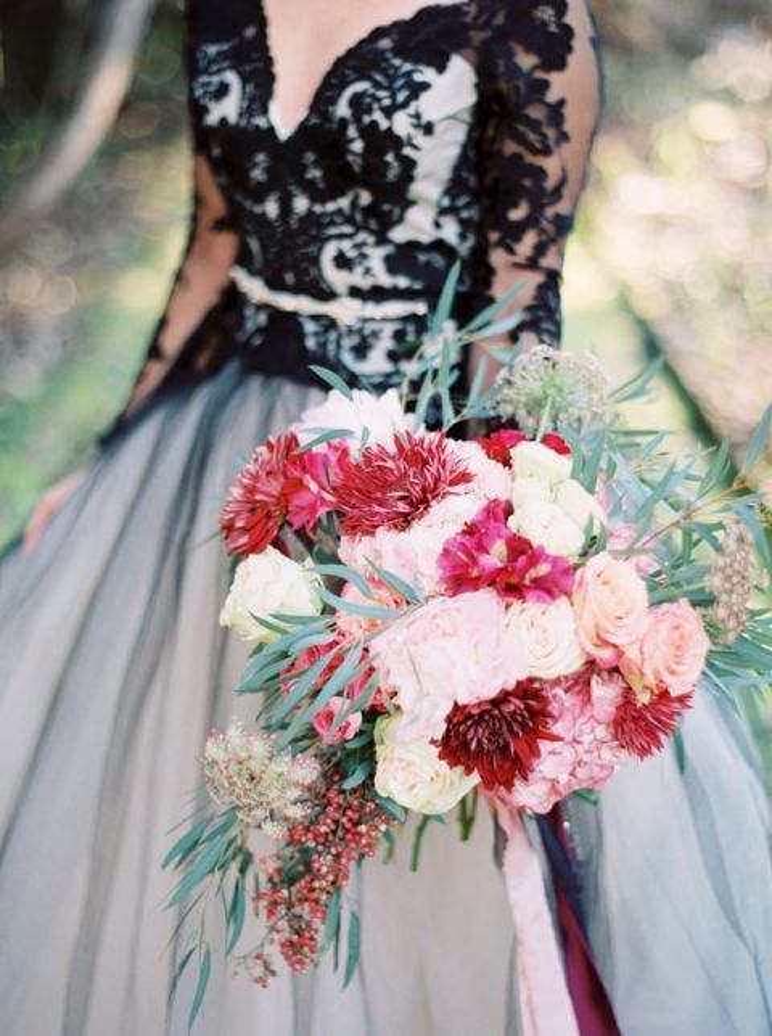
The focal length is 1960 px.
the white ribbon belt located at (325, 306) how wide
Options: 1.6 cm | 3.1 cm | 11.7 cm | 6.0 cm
1.6 cm
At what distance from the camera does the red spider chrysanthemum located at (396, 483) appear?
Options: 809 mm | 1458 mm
1458 mm
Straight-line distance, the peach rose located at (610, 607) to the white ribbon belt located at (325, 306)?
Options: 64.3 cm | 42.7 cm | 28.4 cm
64.3 cm
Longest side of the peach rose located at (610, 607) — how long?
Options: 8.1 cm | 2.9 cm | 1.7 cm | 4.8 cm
8.1 cm
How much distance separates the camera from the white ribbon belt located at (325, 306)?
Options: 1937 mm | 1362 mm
1937 mm
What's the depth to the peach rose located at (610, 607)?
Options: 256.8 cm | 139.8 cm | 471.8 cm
139.8 cm
